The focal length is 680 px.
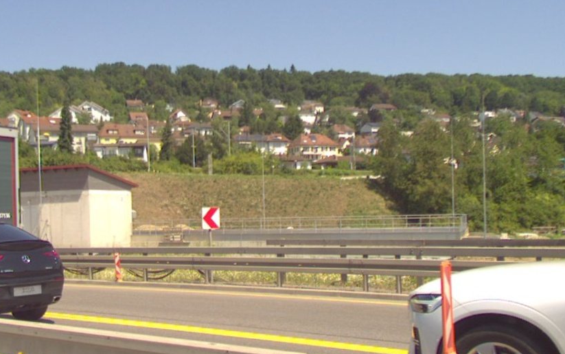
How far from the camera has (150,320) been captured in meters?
10.4

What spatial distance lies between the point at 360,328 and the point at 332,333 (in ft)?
1.79

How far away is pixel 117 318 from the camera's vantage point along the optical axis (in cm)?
1054

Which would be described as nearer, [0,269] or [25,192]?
[0,269]

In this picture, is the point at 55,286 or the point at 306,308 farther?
the point at 306,308

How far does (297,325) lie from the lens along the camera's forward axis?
9.70 metres

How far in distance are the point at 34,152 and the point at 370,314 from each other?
980 cm

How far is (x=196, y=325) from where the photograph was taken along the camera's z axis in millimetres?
9878

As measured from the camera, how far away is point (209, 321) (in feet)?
33.9

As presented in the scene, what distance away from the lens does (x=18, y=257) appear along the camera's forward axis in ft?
27.9

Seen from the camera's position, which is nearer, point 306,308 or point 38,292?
point 38,292

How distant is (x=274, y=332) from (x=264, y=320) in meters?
1.11

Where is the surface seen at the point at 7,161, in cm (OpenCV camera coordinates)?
(-656, -40, 1569)

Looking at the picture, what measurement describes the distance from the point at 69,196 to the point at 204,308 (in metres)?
26.1

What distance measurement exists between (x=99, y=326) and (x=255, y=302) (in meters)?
3.61

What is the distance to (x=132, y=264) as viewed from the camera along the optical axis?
1682 centimetres

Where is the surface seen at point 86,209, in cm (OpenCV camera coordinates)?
(-1043, 165, 3545)

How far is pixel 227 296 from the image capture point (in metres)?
13.5

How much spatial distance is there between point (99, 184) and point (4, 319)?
1138 inches

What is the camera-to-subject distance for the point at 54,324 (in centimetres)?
988

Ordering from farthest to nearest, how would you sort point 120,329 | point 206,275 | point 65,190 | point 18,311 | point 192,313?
point 65,190
point 206,275
point 192,313
point 120,329
point 18,311

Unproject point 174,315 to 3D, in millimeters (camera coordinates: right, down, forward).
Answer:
(-1742, 2185, 10898)

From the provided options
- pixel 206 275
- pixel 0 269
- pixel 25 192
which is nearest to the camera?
pixel 0 269
